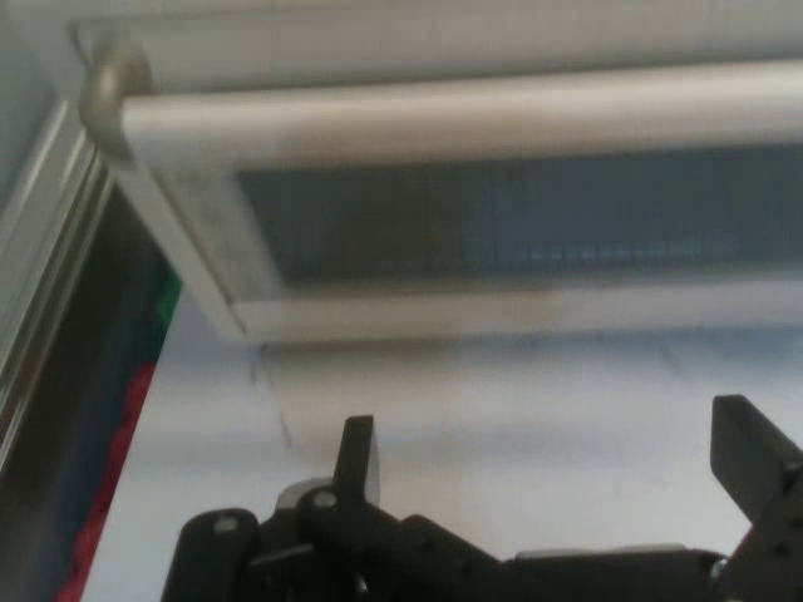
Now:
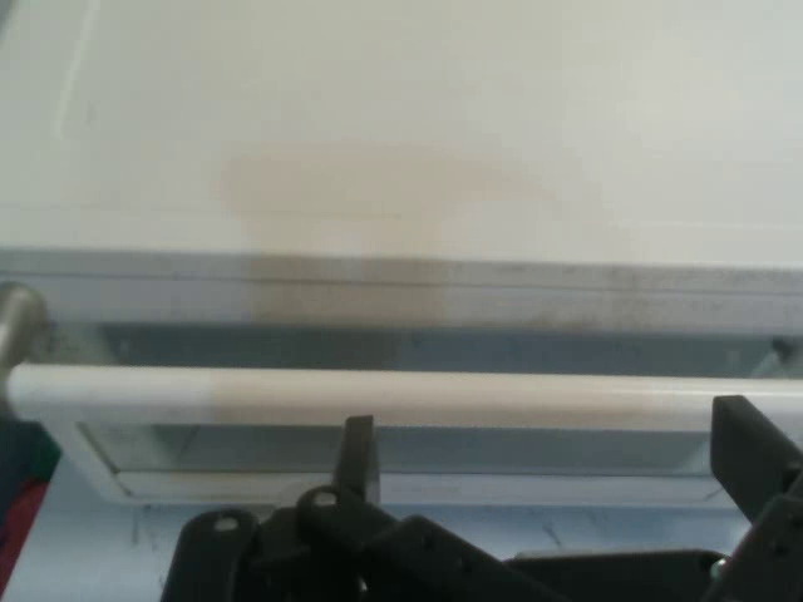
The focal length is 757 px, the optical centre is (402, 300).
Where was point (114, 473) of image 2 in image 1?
[229, 303]
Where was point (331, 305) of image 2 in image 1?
[433, 43]
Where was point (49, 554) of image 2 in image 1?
[171, 389]
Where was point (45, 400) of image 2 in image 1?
[154, 139]
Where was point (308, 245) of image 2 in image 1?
out of view
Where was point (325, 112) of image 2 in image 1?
out of view
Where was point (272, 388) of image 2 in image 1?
[380, 111]
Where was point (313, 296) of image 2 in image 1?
[413, 32]
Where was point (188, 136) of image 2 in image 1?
out of view
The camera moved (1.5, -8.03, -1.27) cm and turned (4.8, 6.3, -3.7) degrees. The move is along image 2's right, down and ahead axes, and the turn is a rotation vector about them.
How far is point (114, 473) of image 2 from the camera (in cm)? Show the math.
Same point in image 1: (229, 303)
Lens distortion: small
Corrected for the turn = (229, 303) rotated by (-4.8, -6.3, 3.7) degrees = (136, 353)
Parallax in y = 353 - 473 = -120 px
Pixels from centre = 353 - 300 = 53 px
Depth = (focal length · move down - pixels from centre · move ahead) / parallax = (757 · (-8.03) - 53 · (-1.27)) / (-120) = (-6078.71 - (-67.31)) / (-120) = -6011.4 / (-120) = 50.1 cm
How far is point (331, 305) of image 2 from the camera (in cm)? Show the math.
Same point in image 1: (433, 43)
Lens distortion: small
Corrected for the turn = (433, 43) rotated by (-4.8, -6.3, 3.7) degrees = (364, 112)
Parallax in y = 112 - 305 = -193 px
Pixels from centre = 112 - 300 = -188 px
Depth = (focal length · move down - pixels from centre · move ahead) / parallax = (757 · (-8.03) - (-188) · (-1.27)) / (-193) = (-6078.71 - 238.76) / (-193) = -6317.47 / (-193) = 32.7 cm
